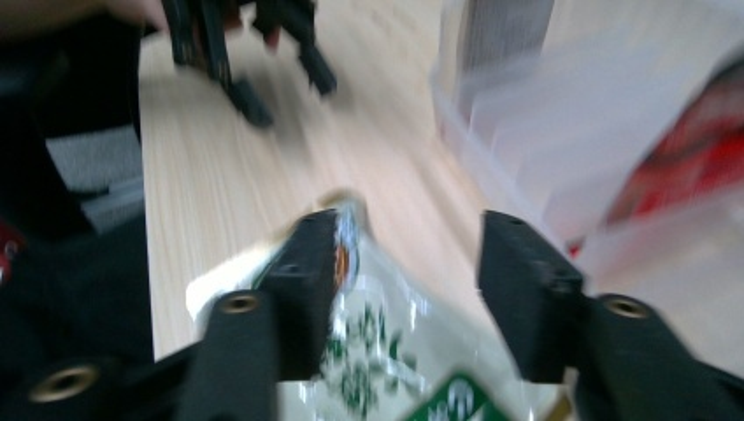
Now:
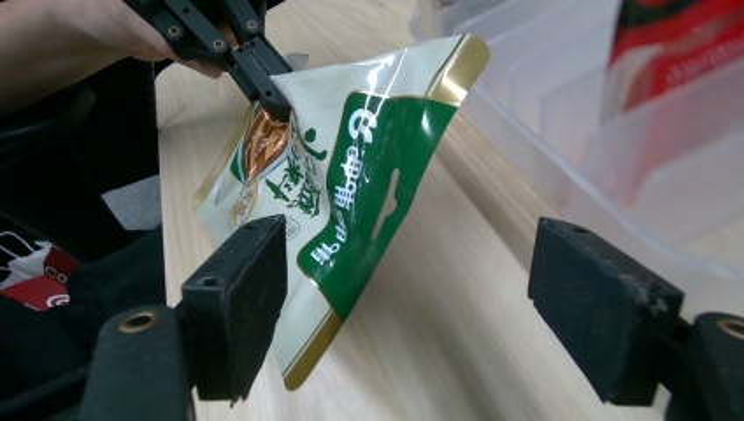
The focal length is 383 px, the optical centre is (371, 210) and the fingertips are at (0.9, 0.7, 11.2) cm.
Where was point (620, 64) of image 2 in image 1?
[627, 191]
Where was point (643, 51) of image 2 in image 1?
[644, 185]
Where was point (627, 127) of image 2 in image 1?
[615, 242]
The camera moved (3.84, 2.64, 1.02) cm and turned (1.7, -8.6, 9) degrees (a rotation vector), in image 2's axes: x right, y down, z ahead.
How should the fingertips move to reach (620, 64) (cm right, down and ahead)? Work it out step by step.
Match in image 1: (627, 191)
Lens distortion: small
Corrected for the turn = (627, 191) rotated by (-1.7, 8.6, -9) degrees = (713, 151)
Parallax in x = 713 − 620 = 93 px
Pixels from centre = 713 − 371 = 342 px
Depth = (focal length × move right − pixels from centre × move ahead) ÷ parallax = (383 × 3.84 − 342 × 1.02) ÷ 93 = (1470.72 − 348.84) ÷ 93 = 1121.88 ÷ 93 = 12.1 cm
Right of the camera = (x − centre x) × depth ÷ focal length = (620 − 371) × 12.1 ÷ 383 = 7.9 cm
Down from the camera = (y − centre y) × depth ÷ focal length = (64 − 210) × 12.1 ÷ 383 = -4.6 cm
From the fingertips = (right, down, depth) − fingertips = (7.9, -4.6, 12.1) − (0.9, 0.7, 11.2) = (7.0, -5.3, 0.9) cm
Between the fingers? no
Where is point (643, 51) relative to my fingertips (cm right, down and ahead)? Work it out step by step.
Match in image 1: (644, 185)
Lens distortion: small
Corrected for the turn = (644, 185) rotated by (-1.7, 8.6, -9) degrees = (733, 141)
Parallax in x = 733 − 643 = 90 px
Pixels from centre = 733 − 371 = 362 px
Depth = (focal length × move right − pixels from centre × move ahead) ÷ parallax = (383 × 3.84 − 362 × 1.02) ÷ 90 = (1470.72 − 369.24) ÷ 90 = 1101.48 ÷ 90 = 12.2 cm
Right of the camera = (x − centre x) × depth ÷ focal length = (643 − 371) × 12.2 ÷ 383 = 8.7 cm
Down from the camera = (y − centre y) × depth ÷ focal length = (51 − 210) × 12.2 ÷ 383 = -5.1 cm
From the fingertips = (right, down, depth) − fingertips = (8.7, -5.1, 12.2) − (0.9, 0.7, 11.2) = (7.8, -5.8, 1.0) cm
Between the fingers? no
